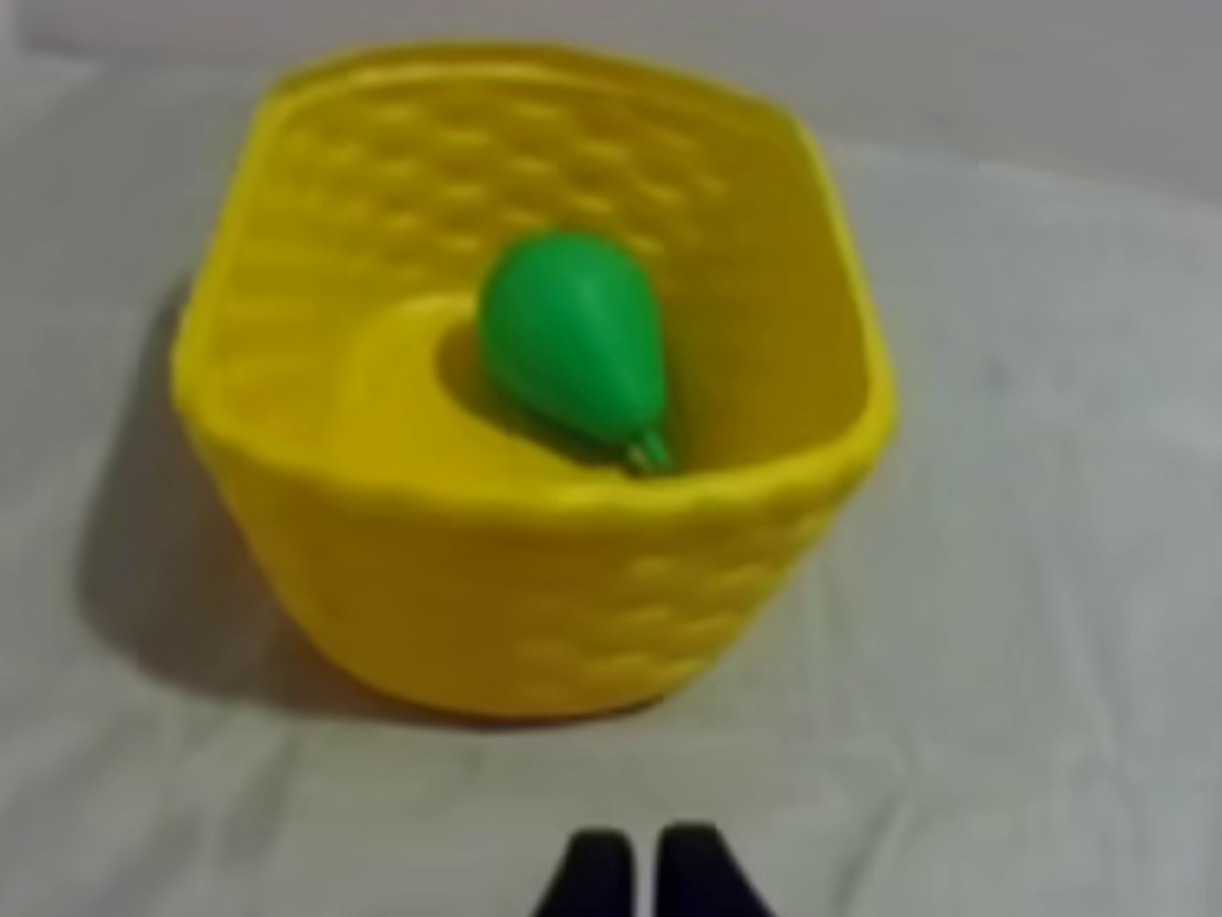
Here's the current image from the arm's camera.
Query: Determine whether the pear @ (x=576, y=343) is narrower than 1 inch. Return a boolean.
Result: False
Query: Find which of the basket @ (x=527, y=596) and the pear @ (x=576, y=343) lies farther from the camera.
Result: The pear
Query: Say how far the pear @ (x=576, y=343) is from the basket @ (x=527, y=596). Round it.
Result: 6 inches
